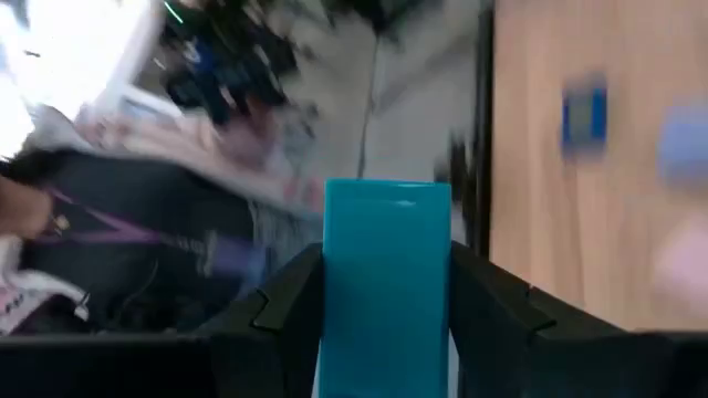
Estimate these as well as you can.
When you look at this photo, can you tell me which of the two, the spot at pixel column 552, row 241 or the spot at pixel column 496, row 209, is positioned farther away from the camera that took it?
The spot at pixel column 496, row 209 sits farther back.

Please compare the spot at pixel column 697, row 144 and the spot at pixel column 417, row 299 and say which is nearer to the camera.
The spot at pixel column 417, row 299 sits closer.

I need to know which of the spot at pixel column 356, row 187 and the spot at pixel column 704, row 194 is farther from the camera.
I think the spot at pixel column 704, row 194.

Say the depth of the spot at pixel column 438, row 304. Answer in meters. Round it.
It's roughly 0.09 meters from the lens.

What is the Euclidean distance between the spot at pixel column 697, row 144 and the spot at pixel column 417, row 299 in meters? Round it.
0.26 meters or so.

